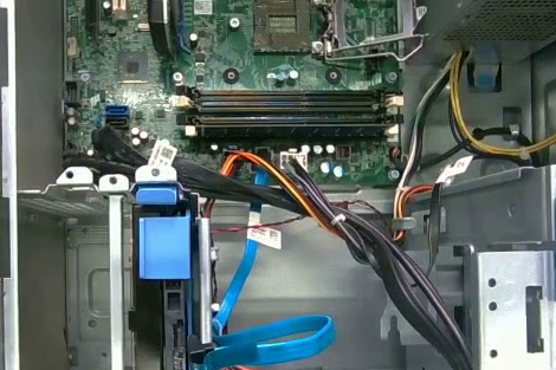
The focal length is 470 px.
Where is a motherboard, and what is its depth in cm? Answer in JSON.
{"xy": [215, 56], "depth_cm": 34.1}
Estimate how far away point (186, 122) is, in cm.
31.9
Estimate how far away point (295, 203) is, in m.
0.29
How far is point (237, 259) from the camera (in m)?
0.35
